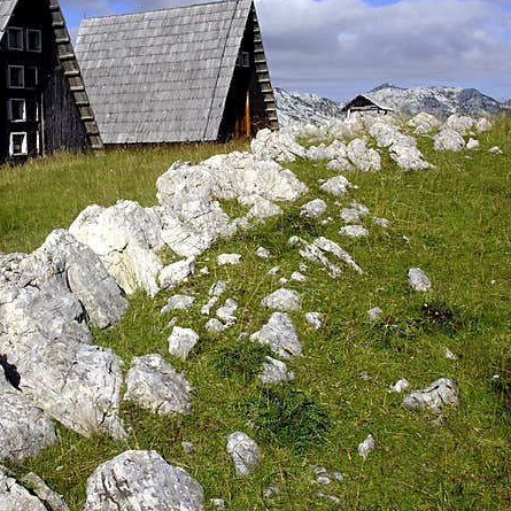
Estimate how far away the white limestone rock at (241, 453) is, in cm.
562.3
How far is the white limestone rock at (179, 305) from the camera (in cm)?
772.3
